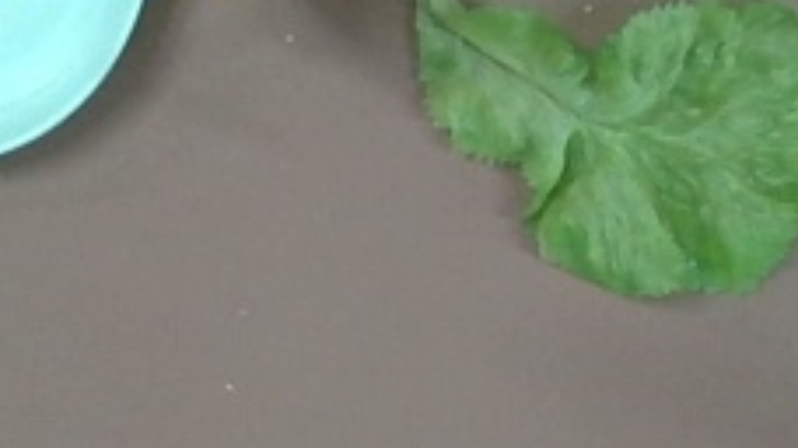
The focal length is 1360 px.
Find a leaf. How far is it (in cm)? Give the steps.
Position in the image: (673, 145)
Edges: (608, 286), (630, 17)
Apparent size = √((630 - 608)² + (286 - 17)²) = 270 px
Physical size ≈ 9.8 cm
Distance from the camera = focal length · physical size / apparent size = 1360 · 9.8 / 270 = 49.4 cm
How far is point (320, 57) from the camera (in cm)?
51.8
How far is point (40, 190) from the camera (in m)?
0.556
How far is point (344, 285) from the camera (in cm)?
55.1
